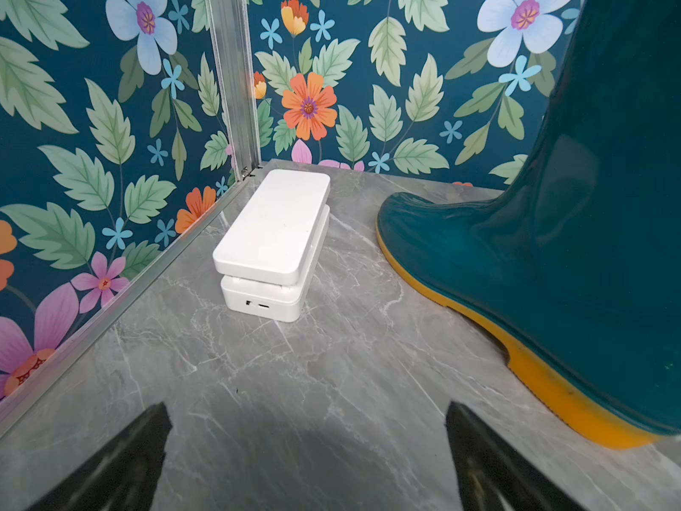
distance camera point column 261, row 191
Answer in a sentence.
The distance from the camera to point column 261, row 191 comes out to 26.6 centimeters.
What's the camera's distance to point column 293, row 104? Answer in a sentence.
The distance from the camera to point column 293, row 104 comes out to 43.1 centimeters.
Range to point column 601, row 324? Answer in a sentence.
Point column 601, row 324 has a depth from the camera of 16.5 centimeters.
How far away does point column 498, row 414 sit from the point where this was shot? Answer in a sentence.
Seen from the camera, point column 498, row 414 lies at a depth of 19.3 centimeters.
